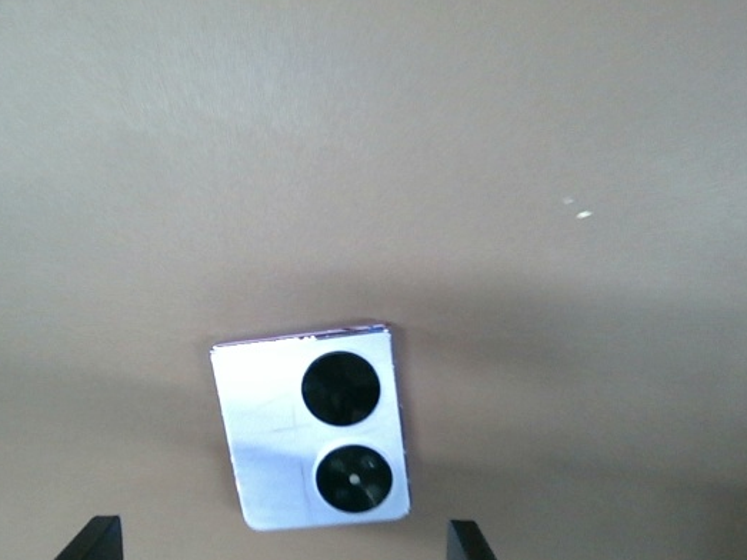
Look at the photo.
### How far ahead of the fingertips, along the gripper's axis, is the lavender-white flip phone?
Depth-wise, along the approach, the lavender-white flip phone lies in front of the fingers by 7.1 centimeters.

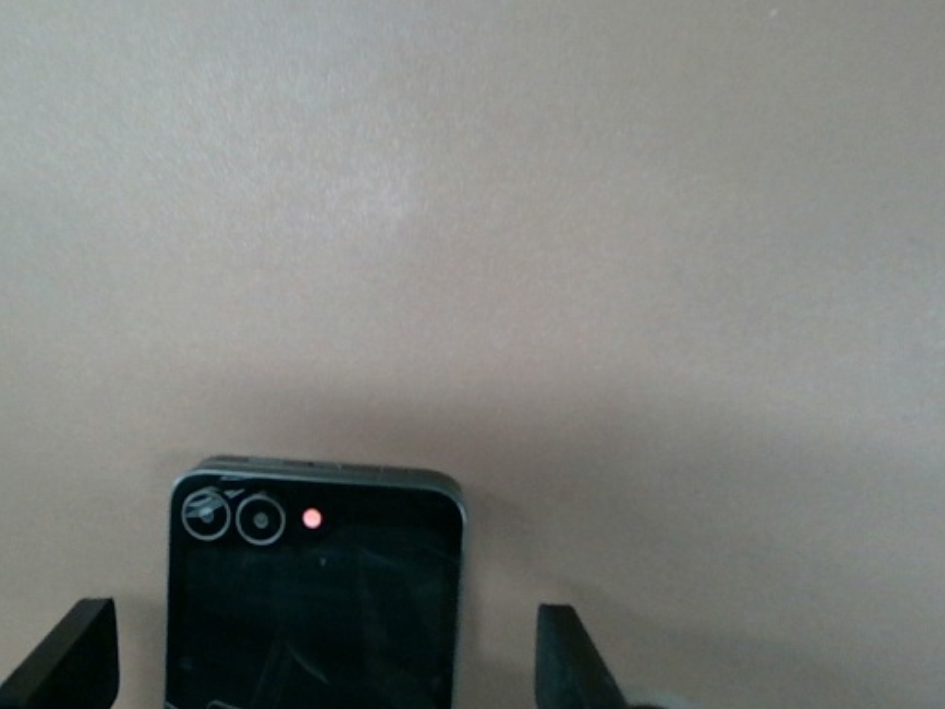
### How far ahead of the fingertips, along the gripper's axis, is the small black flip phone at pixel (312, 627)?
Depth-wise, along the approach, the small black flip phone at pixel (312, 627) lies in front of the fingers by 0.8 centimeters.

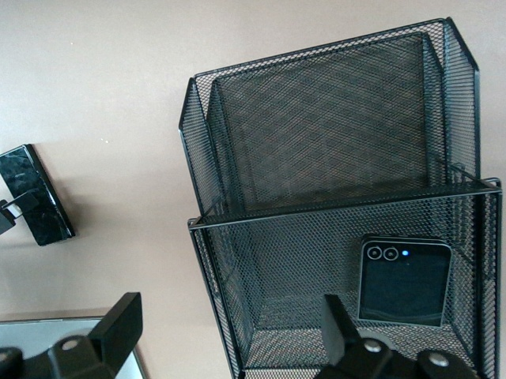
### How far ahead of the fingertips, along the gripper's axis, is the small black flip phone?
Depth-wise, along the approach, the small black flip phone lies in front of the fingers by 9.5 centimeters.

